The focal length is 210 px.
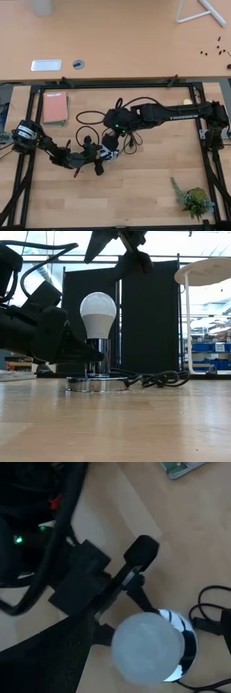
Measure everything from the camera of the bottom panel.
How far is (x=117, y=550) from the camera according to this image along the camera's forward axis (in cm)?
36.3

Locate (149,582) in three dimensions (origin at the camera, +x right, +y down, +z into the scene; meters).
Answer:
(0.055, 0.009, 0.329)

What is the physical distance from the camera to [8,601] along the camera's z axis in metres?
0.412

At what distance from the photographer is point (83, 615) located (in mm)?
95

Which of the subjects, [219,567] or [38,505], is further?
[219,567]

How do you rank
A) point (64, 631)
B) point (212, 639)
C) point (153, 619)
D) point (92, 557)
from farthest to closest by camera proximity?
point (212, 639) → point (92, 557) → point (153, 619) → point (64, 631)

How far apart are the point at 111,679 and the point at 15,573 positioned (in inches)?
8.23

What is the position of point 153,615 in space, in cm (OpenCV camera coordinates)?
(3.3, 3.2, 17.5)

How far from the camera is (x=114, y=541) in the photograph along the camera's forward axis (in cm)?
37.0

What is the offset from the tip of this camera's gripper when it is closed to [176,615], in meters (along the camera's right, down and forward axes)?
(0.060, 0.031, 0.168)

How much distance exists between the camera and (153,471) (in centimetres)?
38.3

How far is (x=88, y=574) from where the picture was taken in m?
0.195

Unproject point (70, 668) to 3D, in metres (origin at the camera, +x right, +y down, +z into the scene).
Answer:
(-0.017, 0.034, 0.079)

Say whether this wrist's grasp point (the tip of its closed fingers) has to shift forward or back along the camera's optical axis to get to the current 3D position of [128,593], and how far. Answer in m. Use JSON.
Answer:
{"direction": "forward", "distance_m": 0.141}

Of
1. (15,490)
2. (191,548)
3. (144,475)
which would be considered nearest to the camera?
(15,490)

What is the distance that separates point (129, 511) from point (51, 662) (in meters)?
0.345

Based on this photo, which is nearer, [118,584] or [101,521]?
[118,584]

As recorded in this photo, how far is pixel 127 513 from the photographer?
37.6cm

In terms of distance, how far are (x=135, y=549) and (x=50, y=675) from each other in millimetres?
198

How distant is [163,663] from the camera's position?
162 mm

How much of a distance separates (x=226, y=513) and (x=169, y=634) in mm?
252

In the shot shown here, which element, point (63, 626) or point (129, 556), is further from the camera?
point (129, 556)

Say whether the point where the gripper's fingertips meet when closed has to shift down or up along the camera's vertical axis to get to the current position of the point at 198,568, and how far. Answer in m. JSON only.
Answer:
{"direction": "up", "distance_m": 0.034}

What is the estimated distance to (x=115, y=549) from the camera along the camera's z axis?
0.366 m

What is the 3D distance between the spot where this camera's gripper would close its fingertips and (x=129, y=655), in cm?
7.7

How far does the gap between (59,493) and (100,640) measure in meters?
0.180

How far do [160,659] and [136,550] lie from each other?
129 millimetres
